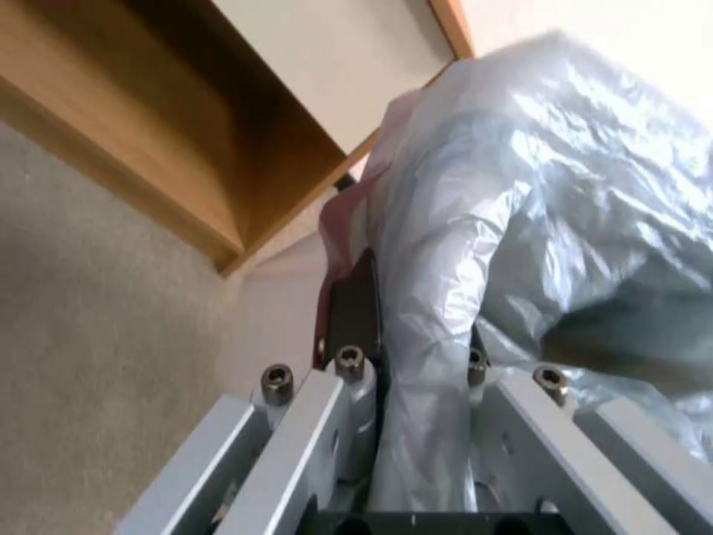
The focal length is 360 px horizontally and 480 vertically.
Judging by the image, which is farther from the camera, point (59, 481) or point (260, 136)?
point (260, 136)

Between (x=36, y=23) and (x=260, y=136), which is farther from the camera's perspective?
(x=260, y=136)

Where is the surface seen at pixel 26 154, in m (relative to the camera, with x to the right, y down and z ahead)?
(-0.381, -0.098, 0.414)

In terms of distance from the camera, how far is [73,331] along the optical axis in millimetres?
402

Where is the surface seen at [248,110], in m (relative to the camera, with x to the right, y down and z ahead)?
(-0.193, -0.212, 0.651)

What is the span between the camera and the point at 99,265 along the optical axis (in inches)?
17.35

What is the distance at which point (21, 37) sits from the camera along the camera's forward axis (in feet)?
1.29

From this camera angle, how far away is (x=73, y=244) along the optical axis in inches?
16.75

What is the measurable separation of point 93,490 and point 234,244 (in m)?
0.27

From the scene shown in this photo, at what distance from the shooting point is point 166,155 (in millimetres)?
494

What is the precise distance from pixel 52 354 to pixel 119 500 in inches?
5.52

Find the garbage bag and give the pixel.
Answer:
(423, 313)

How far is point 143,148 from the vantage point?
46.9 centimetres

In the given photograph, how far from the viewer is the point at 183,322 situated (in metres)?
0.51

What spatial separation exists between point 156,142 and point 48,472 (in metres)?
0.31

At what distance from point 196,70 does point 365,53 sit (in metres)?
0.36

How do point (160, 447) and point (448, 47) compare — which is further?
point (160, 447)

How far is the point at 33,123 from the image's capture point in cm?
40.7
